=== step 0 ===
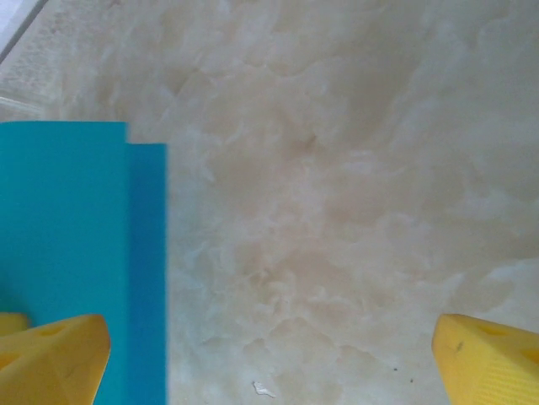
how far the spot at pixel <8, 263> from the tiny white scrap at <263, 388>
16.3 centimetres.
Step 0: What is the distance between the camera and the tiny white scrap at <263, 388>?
20.4 centimetres.
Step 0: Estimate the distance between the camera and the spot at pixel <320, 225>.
19.0 centimetres.
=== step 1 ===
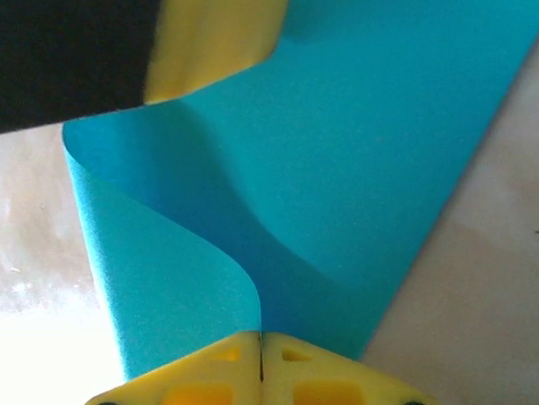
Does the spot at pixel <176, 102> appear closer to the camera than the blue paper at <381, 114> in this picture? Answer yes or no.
No.
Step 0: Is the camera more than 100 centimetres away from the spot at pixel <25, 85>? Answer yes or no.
No.
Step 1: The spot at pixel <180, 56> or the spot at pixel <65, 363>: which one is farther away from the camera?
The spot at pixel <65, 363>.
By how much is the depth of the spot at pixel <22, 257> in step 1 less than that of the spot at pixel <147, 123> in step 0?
12.1 centimetres.
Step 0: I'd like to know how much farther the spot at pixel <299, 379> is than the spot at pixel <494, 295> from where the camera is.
5.2 centimetres.
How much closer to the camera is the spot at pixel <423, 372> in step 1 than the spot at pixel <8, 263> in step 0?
9.2 centimetres.
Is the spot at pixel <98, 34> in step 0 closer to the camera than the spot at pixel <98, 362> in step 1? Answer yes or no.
No.
